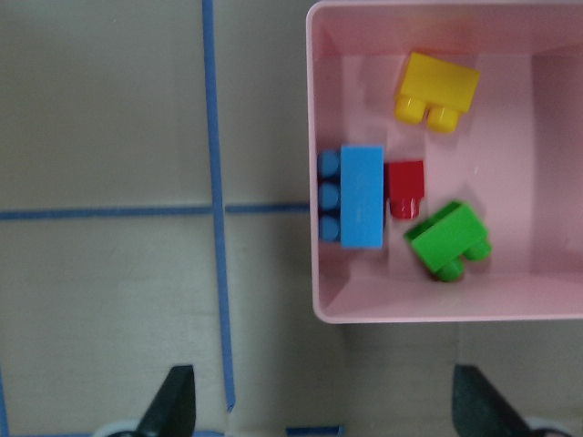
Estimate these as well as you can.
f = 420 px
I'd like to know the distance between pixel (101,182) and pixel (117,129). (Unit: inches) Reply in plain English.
The segment joining pixel (101,182) and pixel (117,129) has a length of 2.2 inches.
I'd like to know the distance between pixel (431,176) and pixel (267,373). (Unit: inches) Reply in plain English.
The segment joining pixel (431,176) and pixel (267,373) has a length of 10.4 inches.
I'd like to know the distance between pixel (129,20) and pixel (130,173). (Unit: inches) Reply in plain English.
The segment joining pixel (129,20) and pixel (130,173) has a length of 5.7 inches.
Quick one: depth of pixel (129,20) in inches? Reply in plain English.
The camera sees pixel (129,20) at a depth of 15.6 inches.
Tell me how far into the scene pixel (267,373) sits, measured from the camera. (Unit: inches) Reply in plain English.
Measured from the camera, pixel (267,373) is 17.6 inches away.
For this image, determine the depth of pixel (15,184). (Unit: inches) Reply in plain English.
Pixel (15,184) is at a depth of 16.4 inches.
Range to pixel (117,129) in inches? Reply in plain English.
By my estimate, pixel (117,129) is 16.2 inches from the camera.
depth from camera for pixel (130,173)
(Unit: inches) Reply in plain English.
The camera sees pixel (130,173) at a depth of 16.4 inches.
